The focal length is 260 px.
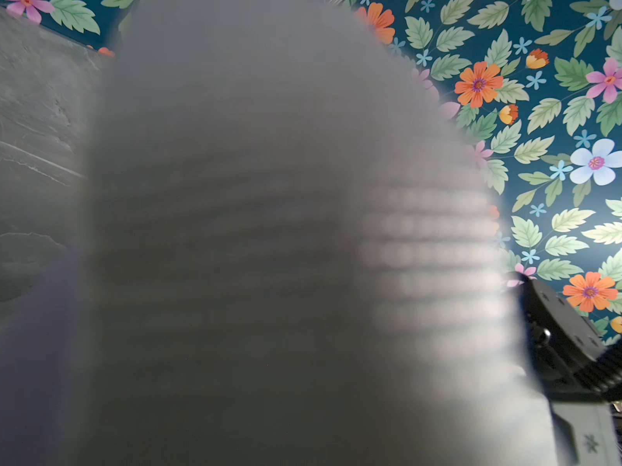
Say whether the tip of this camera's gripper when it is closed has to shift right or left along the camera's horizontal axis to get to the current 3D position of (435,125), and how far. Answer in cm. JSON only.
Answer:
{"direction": "right", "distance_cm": 4.0}

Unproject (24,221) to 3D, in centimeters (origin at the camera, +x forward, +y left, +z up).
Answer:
(21.0, 26.9, 1.0)

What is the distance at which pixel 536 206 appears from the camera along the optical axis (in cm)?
67.6

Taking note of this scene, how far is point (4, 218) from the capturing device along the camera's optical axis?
0.646ft

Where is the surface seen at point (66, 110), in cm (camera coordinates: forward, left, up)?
(29.4, 31.3, 14.8)

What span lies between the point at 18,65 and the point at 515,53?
86.9 cm

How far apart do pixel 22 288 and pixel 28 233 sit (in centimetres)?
5.2

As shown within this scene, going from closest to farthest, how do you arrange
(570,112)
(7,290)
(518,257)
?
1. (7,290)
2. (570,112)
3. (518,257)

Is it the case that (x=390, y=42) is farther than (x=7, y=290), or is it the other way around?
(x=390, y=42)

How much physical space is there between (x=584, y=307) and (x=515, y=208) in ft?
0.860

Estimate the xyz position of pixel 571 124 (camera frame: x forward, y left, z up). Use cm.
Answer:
(63.0, -53.7, 21.2)

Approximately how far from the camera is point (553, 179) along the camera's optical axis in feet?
2.159

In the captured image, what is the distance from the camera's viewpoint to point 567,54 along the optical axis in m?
0.607

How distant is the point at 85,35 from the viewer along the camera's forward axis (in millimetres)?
370

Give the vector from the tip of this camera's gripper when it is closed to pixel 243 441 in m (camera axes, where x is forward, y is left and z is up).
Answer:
(-0.054, -0.003, 0.021)

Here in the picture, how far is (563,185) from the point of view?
0.656 meters

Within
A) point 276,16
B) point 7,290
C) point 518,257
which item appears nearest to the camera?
point 276,16

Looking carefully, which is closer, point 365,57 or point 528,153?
point 365,57

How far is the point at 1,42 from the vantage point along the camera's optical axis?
0.255m

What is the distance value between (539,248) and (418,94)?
0.807m

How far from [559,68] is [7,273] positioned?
3.073 feet

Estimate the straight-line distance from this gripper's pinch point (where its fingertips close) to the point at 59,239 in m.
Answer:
0.280

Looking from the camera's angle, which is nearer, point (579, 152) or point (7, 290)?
point (7, 290)

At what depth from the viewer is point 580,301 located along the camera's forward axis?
27.34 inches

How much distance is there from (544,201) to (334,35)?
797 millimetres

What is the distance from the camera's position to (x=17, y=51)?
267mm

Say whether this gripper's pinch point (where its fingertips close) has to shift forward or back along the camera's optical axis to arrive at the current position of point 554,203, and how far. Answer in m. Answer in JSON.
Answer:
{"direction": "forward", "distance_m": 0.573}
